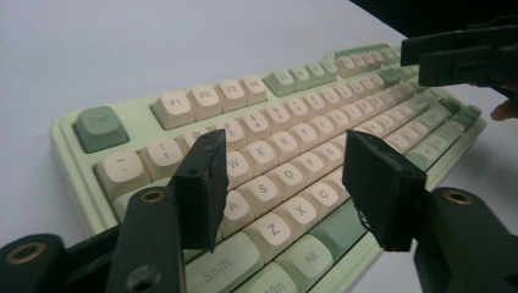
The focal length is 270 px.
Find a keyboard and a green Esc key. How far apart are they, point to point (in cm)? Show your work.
Keyboard: pixel (297, 247), depth ≈ 11.8 cm
Green Esc key: pixel (102, 133), depth ≈ 11.8 cm
Difference across the image ≈ 10.1 cm
Depth difference = 11.8 - 11.8 = 0.0 cm
Distance = sqrt(difference across the image^2 + depth difference^2) = sqrt(10.1^2 + 0.0^2) = 10.1 cm
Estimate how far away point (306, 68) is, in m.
0.214
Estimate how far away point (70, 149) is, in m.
0.118
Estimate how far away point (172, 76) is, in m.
0.220
